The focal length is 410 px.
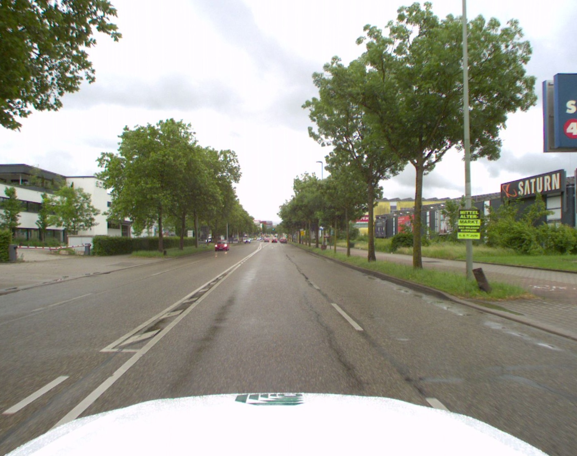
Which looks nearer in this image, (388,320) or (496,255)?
(388,320)

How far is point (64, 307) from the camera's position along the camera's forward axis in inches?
372

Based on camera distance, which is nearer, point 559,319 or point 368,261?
point 559,319

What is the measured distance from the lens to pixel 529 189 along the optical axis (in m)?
36.3

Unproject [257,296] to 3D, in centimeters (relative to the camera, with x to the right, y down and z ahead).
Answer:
(-87, 178, 1063)

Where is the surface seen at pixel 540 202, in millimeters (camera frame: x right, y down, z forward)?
(17105, -1695, 29328)

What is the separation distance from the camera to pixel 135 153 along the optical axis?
33647 mm

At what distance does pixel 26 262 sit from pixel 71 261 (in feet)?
10.0

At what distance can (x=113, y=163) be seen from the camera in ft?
118

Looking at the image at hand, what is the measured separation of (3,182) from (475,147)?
184 ft

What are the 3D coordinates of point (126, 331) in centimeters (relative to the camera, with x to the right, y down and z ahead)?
(-267, 166, 647)

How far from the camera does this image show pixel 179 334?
6.39m

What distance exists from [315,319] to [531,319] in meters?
4.11

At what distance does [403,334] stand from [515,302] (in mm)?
4741

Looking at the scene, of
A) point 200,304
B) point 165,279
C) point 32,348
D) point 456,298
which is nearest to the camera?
point 32,348

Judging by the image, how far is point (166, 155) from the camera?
3525cm

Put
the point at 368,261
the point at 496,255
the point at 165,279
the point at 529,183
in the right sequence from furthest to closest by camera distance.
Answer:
1. the point at 529,183
2. the point at 496,255
3. the point at 368,261
4. the point at 165,279

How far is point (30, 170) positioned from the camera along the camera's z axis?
170ft

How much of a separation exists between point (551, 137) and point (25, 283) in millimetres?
22214

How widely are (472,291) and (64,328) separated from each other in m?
9.73

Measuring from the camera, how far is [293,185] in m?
63.8

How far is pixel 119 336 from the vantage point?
6.28 metres

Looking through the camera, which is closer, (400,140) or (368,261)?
(400,140)
